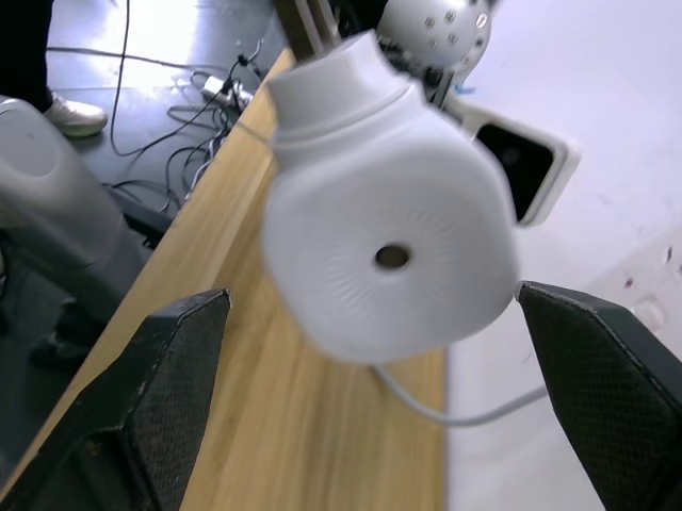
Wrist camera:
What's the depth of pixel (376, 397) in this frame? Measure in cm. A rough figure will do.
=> Pixel (376, 397) lies at roughly 39 cm from the camera.
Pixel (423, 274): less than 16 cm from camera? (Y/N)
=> Y
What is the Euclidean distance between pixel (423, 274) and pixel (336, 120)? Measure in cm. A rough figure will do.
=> Straight-line distance, pixel (423, 274) to pixel (336, 120): 4 cm.
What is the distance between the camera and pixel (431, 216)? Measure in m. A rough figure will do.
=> The depth of pixel (431, 216) is 0.09 m.
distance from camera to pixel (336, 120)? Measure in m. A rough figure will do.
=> The distance from the camera to pixel (336, 120) is 0.09 m.
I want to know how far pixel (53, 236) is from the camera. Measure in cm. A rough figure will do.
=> Looking through the camera, pixel (53, 236) is about 37 cm away.
